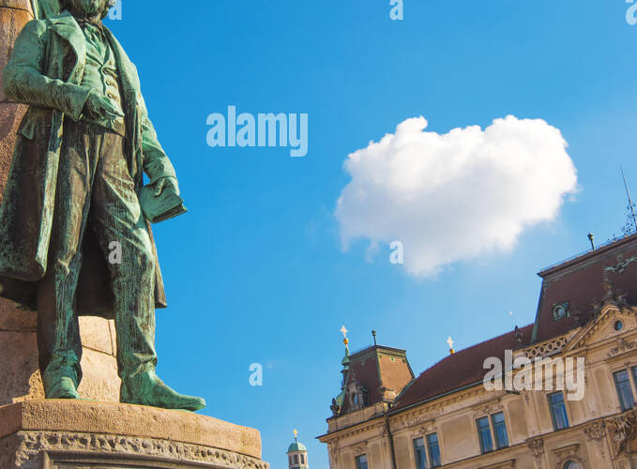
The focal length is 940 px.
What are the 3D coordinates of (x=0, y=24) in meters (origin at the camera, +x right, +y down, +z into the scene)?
(-2.09, -1.38, 5.98)

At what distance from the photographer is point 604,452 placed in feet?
145

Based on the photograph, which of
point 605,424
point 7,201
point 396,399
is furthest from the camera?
point 396,399

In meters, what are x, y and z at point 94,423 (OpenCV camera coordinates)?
(-0.95, 0.80, 3.96)

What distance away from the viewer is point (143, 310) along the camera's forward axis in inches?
193

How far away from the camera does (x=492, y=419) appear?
50.2 meters

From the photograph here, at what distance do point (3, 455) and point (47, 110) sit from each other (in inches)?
73.9

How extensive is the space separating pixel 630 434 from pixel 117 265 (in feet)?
138

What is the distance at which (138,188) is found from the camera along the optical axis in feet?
17.4

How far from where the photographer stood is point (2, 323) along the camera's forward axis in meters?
4.91

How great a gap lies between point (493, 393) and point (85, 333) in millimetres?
46508

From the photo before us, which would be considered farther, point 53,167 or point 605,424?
point 605,424

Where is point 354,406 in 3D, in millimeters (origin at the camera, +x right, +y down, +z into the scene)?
(2184, 10793, 60145)

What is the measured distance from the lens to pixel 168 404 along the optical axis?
4582 mm

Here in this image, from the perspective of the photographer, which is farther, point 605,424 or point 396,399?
point 396,399

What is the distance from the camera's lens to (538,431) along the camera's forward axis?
4729cm

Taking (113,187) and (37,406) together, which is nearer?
(37,406)

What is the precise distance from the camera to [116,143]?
16.9 feet

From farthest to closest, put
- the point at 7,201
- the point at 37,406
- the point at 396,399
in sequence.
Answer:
the point at 396,399 > the point at 7,201 > the point at 37,406

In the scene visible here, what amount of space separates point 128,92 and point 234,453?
2.24 m

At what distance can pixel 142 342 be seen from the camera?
4808 mm

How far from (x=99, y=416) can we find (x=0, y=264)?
43.6 inches

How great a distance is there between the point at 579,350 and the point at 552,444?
466cm
